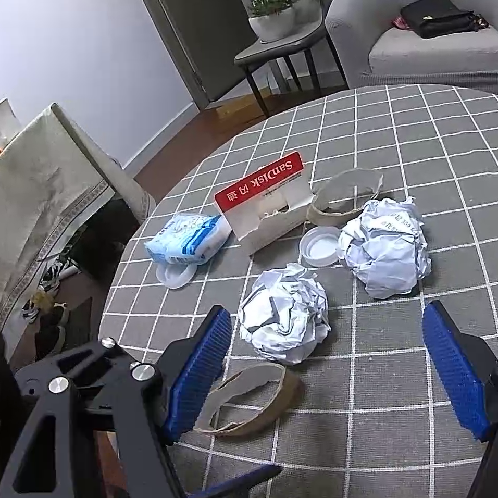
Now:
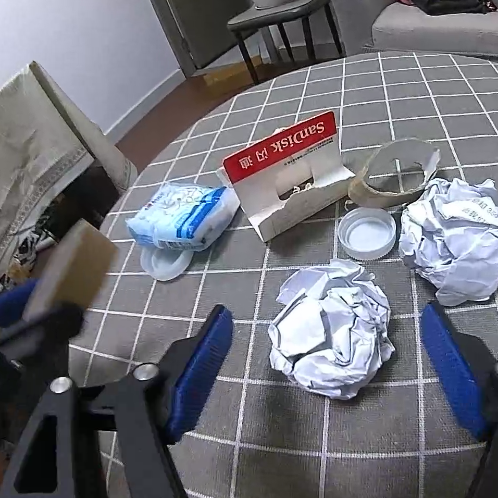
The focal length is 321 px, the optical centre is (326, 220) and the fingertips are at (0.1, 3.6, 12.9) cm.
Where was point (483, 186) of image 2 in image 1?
[404, 203]
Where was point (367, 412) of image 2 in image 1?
[311, 378]
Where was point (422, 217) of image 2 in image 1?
[352, 230]
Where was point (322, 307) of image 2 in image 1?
[271, 294]
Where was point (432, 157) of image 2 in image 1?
[379, 182]
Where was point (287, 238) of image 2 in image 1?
[267, 253]
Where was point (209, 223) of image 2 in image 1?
[207, 243]
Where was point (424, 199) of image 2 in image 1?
[360, 216]
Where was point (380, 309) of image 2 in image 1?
[316, 297]
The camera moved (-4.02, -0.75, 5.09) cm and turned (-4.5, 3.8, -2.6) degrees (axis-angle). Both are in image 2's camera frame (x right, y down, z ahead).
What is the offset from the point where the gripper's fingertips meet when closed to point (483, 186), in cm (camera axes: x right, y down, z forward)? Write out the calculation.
In image 1: (404, 203)
Lens distortion: too large to triangulate
Depth ≈ 14.1 cm
Right of the camera ≈ 7.6 cm
Down from the camera ≈ -1.6 cm
Offset = (right, down, depth) - fingertips = (7.6, -1.6, 14.1) - (0.1, 3.6, 12.9) = (7.5, -5.2, 1.2) cm
Would the fingertips close on that exact spot? no
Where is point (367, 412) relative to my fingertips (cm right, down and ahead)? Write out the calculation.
In image 1: (311, 378)
Lens distortion: too large to triangulate
Depth ≈ 11.8 cm
Right of the camera ≈ 1.8 cm
Down from the camera ≈ 8.2 cm
Offset = (right, down, depth) - fingertips = (1.8, 8.2, 11.8) - (0.1, 3.6, 12.9) = (1.7, 4.6, -1.1) cm
Would the fingertips close on that exact spot? no
